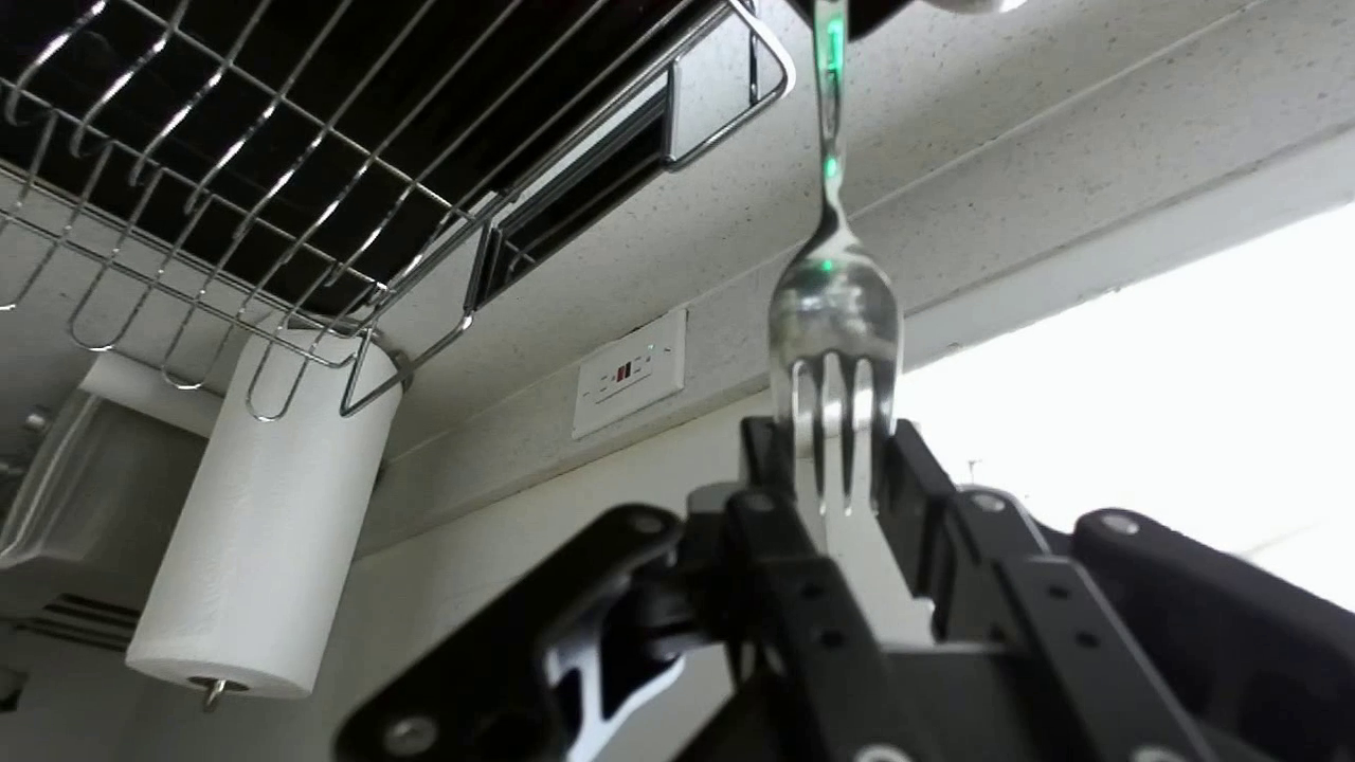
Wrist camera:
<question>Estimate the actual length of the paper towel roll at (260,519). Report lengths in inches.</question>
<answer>About 10.5 in.</answer>
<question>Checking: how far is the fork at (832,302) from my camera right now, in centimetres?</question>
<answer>About 15.2 cm.</answer>
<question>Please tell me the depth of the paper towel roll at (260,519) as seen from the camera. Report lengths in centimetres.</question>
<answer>About 57.4 cm.</answer>
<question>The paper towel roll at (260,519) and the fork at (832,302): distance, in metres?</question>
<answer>About 0.555 m.</answer>
